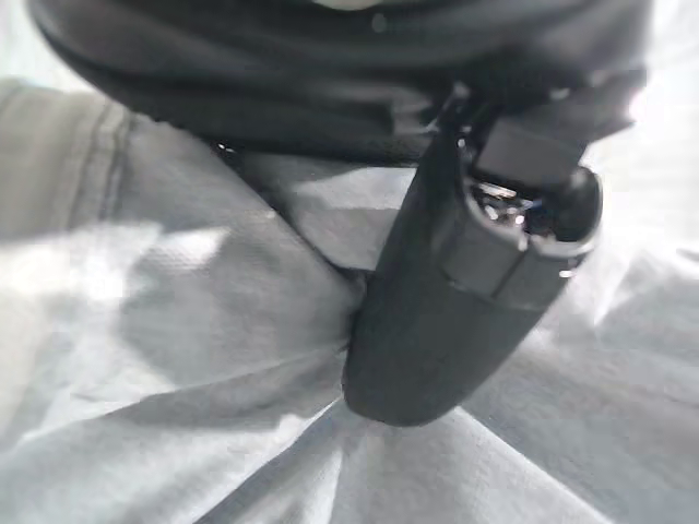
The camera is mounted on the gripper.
<question>Estimate how far from the lens the point at (x=82, y=226) is. (Unit: inches) No need to be exact. Just the number.</question>
<answer>3</answer>
<question>Give the 3D distance separating the point at (x=82, y=226) and the point at (x=49, y=479). (Unit: inches) No need to be exact. Just the number.</question>
<answer>2</answer>
<question>Taking depth into account, what's the distance between the point at (x=430, y=242) and the point at (x=127, y=340), in inches? No need to be exact. Just the number.</question>
<answer>3</answer>
<question>how far away is the point at (x=109, y=270) from the camera in this shot
(Unit: inches) No need to be exact. Just the number.</question>
<answer>3</answer>
<question>Distance of the point at (x=418, y=384) from the lens, in inches? No need to be exact. Just the number.</question>
<answer>3</answer>
<question>How far into the scene is the point at (x=74, y=378), counting from the camera, in inches? No need to be exact. Just the number.</question>
<answer>3</answer>
<question>How far away does the point at (x=49, y=479) sit from the point where this was shot, in inches? No need to be exact. Just the number.</question>
<answer>3</answer>
